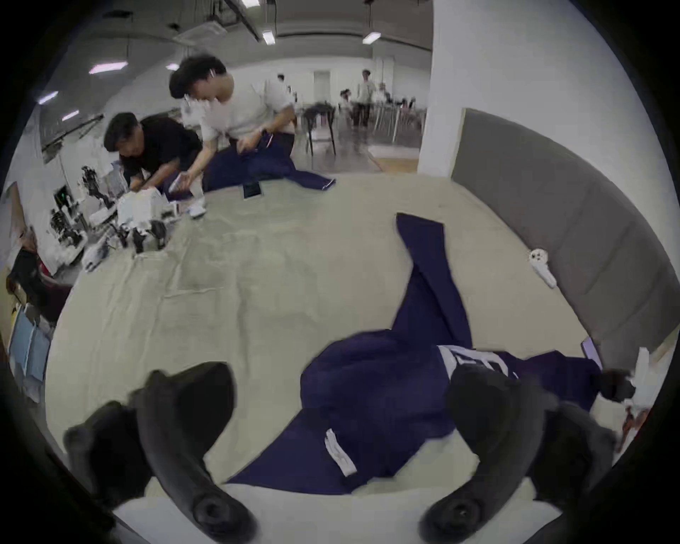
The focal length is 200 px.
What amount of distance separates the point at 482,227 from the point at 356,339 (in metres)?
0.556

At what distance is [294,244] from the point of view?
18.05 inches

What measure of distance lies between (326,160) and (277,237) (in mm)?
2301

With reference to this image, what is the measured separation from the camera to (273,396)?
247mm

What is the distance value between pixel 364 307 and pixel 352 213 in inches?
11.82

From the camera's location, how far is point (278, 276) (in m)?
0.395

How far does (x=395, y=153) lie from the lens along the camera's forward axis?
254.8cm

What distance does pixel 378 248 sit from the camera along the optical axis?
1.491ft

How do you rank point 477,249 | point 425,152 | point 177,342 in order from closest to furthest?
point 177,342 < point 477,249 < point 425,152

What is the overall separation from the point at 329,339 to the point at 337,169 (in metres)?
2.193

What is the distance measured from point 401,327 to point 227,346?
29.6cm

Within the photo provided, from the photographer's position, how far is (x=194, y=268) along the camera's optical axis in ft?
1.334

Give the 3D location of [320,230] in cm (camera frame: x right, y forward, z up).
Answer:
(-4.9, 49.6, 10.6)

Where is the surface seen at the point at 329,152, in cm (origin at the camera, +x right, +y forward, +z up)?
(-16.0, 258.5, 173.5)

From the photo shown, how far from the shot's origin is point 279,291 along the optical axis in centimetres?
37.1

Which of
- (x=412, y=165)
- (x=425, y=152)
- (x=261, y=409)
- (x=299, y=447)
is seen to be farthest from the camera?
(x=412, y=165)

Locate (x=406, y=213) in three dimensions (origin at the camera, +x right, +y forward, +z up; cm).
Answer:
(19.7, 56.1, 17.7)

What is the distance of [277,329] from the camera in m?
0.319

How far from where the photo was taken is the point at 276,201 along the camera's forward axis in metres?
0.604

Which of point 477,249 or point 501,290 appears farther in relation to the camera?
point 477,249

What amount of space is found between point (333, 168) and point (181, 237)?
2.016m

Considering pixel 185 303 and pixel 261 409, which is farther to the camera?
pixel 185 303

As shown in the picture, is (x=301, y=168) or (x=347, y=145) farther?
(x=347, y=145)
